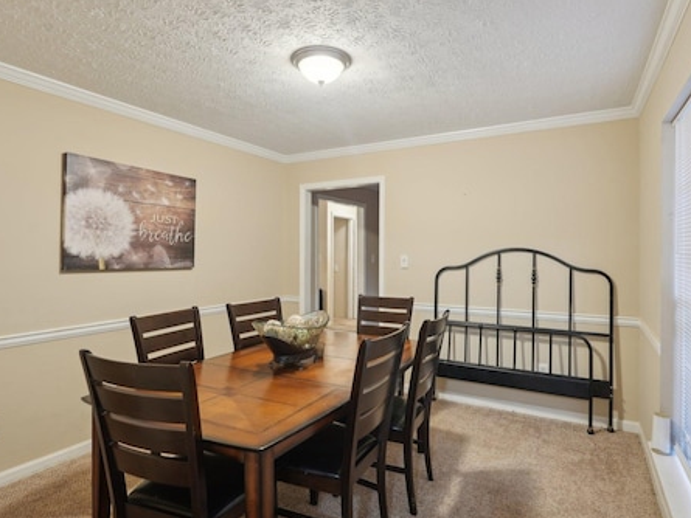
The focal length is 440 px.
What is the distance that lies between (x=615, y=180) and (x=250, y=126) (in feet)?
9.37

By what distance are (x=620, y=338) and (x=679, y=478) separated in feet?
4.04

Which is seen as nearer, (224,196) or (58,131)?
(58,131)

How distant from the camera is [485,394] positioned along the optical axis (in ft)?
12.0

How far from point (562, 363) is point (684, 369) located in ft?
4.05

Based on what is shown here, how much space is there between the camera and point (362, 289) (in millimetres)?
7054

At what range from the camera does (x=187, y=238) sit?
11.8 ft

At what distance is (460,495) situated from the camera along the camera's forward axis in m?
2.35

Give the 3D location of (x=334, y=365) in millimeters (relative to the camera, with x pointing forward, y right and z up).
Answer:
(2205, -52, -524)

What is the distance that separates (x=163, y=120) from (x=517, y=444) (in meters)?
3.45

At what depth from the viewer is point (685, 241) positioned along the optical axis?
2.13m

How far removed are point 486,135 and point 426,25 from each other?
1.85 metres

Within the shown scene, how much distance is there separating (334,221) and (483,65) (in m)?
4.15

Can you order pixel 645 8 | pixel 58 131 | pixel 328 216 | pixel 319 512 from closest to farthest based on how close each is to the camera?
1. pixel 645 8
2. pixel 319 512
3. pixel 58 131
4. pixel 328 216

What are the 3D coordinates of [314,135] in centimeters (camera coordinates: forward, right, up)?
(391, -28, 111)

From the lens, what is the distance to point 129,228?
314 centimetres

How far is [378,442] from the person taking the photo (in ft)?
6.45

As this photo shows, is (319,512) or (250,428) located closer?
(250,428)

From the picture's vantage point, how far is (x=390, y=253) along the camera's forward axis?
163 inches

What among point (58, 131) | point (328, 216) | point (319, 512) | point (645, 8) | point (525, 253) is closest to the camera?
point (645, 8)

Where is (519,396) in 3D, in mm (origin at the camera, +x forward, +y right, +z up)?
(3528, 1388, -1089)

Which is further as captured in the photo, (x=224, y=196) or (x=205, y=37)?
(x=224, y=196)

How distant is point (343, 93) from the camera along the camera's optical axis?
2875mm
